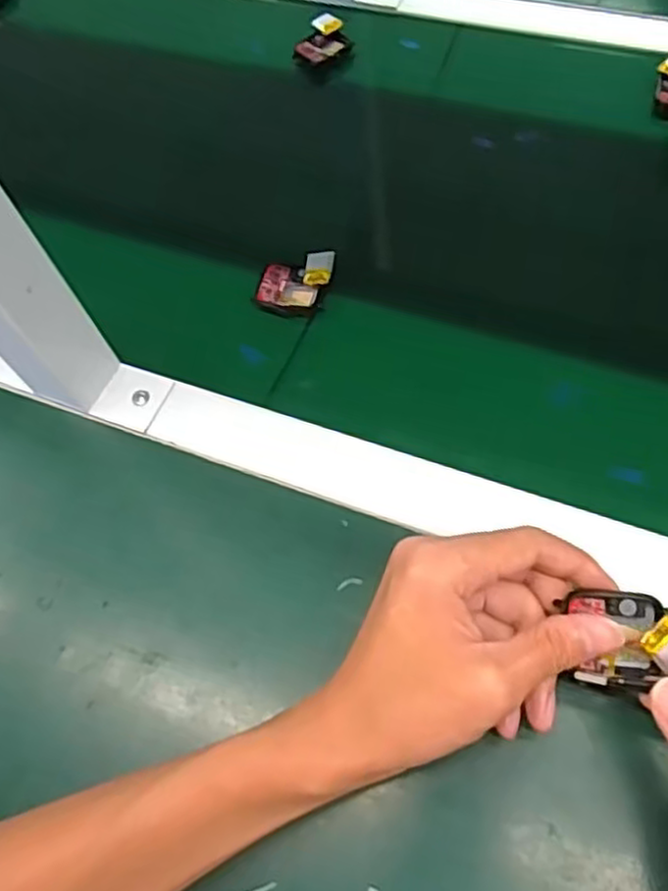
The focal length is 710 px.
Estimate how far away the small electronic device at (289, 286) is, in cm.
46.8
